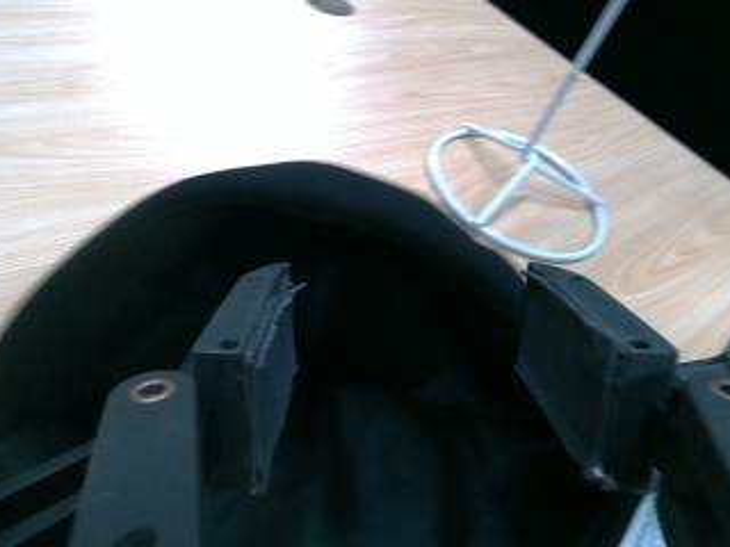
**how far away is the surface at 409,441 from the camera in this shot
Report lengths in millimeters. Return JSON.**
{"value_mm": 198}

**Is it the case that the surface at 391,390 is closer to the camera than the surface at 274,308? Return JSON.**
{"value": false}

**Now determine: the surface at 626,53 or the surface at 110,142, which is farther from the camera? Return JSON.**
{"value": "surface at 626,53"}

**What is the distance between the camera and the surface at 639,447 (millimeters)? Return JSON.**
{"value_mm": 76}

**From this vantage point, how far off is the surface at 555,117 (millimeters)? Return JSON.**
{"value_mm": 460}

